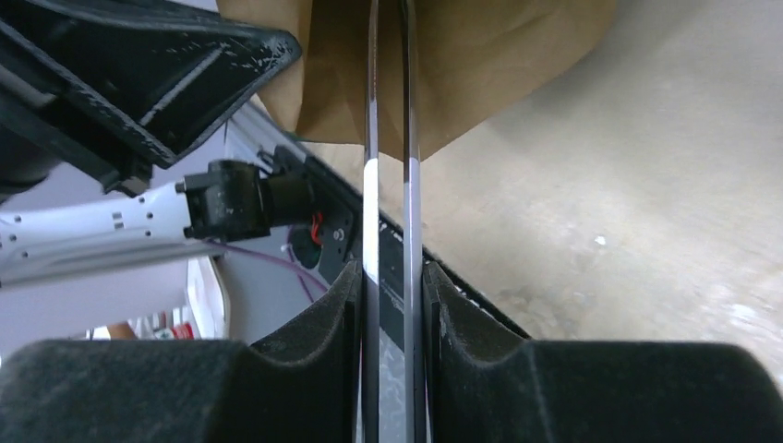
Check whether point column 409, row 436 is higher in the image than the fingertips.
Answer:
no
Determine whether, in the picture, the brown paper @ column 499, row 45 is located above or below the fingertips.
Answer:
above
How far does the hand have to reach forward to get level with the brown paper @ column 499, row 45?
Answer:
~4.6 inches
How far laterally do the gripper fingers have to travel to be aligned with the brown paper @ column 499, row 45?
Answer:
2.1 inches to the right
